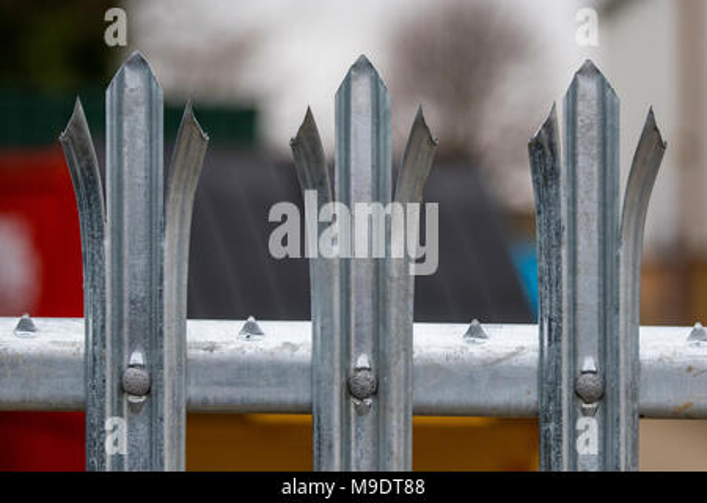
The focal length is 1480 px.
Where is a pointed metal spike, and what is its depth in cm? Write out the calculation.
Position in the image: (139, 268)
Edge pixels: (132, 57), (148, 469)
Size in the image = sqrt((148 - 132)^2 + (469 - 57)^2) = 412 px
True size: about 27.8 cm
Distance = focal length * true size / size in the image = 1480 * 27.8 / 412 = 99.9 cm
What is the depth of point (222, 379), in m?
0.998
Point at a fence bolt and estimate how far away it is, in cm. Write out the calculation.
Position in the image: (363, 384)
Edge pixels: (362, 412), (363, 356)
Size in the image = sqrt((363 - 362)^2 + (412 - 356)^2) = 56 px
True size: about 3.8 cm
Distance = focal length * true size / size in the image = 1480 * 3.8 / 56 = 100.4 cm
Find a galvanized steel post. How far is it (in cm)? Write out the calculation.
Position in the image: (360, 264)
Edge pixels: (360, 469), (363, 57)
Size in the image = sqrt((363 - 360)^2 + (469 - 57)^2) = 412 px
True size: about 27.8 cm
Distance = focal length * true size / size in the image = 1480 * 27.8 / 412 = 99.9 cm
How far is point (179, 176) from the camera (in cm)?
99.3
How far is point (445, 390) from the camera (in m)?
0.998
